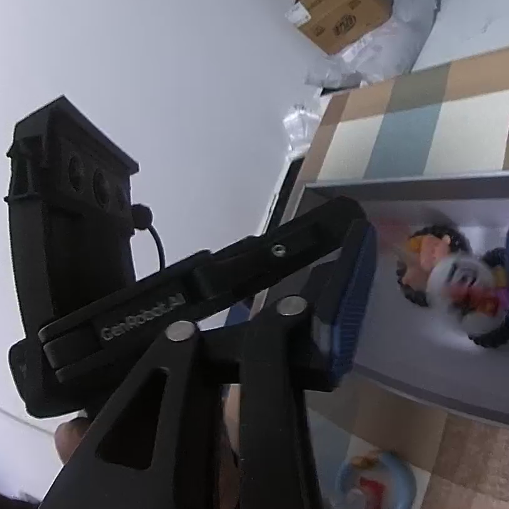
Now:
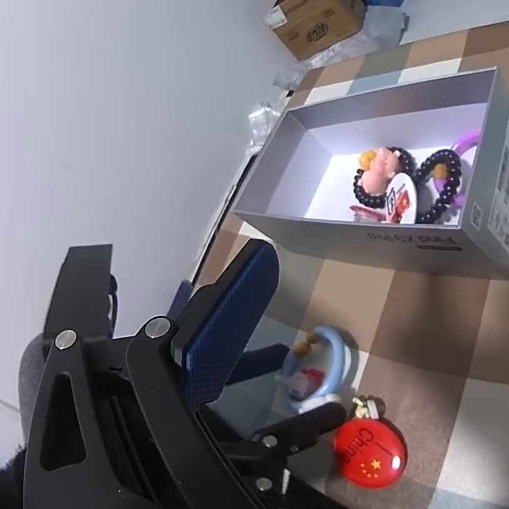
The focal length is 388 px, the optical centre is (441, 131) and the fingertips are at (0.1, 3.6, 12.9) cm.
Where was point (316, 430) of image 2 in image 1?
out of view
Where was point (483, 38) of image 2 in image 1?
out of view
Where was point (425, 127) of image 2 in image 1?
[485, 210]
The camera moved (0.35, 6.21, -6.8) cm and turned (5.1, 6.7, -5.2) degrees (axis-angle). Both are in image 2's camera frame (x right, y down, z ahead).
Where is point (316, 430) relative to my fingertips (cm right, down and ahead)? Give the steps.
Same point in image 1: out of view, so can't triangulate
Depth by eye ≈ 14.2 cm
Right of the camera ≈ -6.2 cm
Down from the camera ≈ 14.9 cm
From the fingertips = (right, down, depth) - fingertips = (-6.2, 14.9, 14.2) - (0.1, 3.6, 12.9) = (-6.3, 11.3, 1.3) cm
If I closed now, would that point be between the fingertips? no
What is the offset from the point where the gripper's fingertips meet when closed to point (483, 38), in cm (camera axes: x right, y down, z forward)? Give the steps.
Same point in image 1: out of view, so can't triangulate
Depth by eye ≈ 33.8 cm
Right of the camera ≈ 3.8 cm
Down from the camera ≈ -8.3 cm
From the fingertips = (right, down, depth) - fingertips = (3.8, -8.3, 33.8) - (0.1, 3.6, 12.9) = (3.7, -11.9, 20.9) cm
If I closed now, would that point be between the fingertips? no
